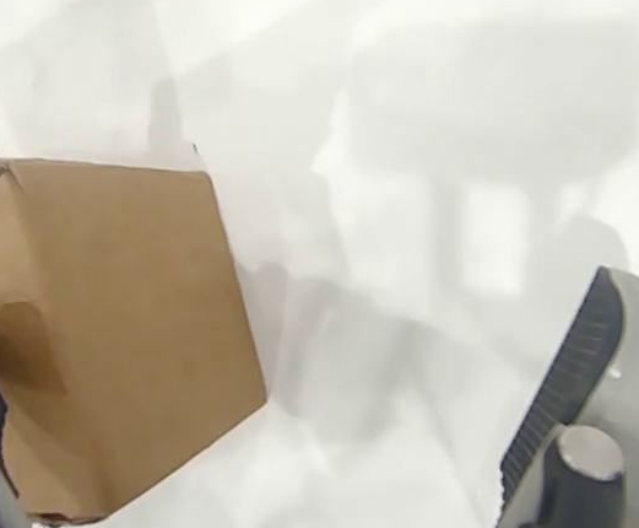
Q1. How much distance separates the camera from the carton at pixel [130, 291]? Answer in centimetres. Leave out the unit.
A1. 14.1

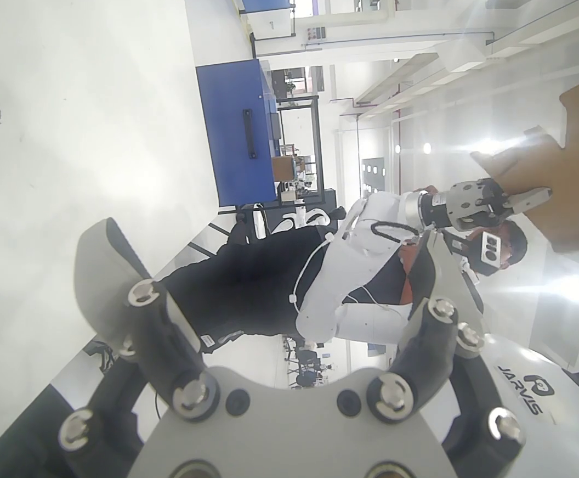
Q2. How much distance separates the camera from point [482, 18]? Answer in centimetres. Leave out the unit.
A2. 418.2

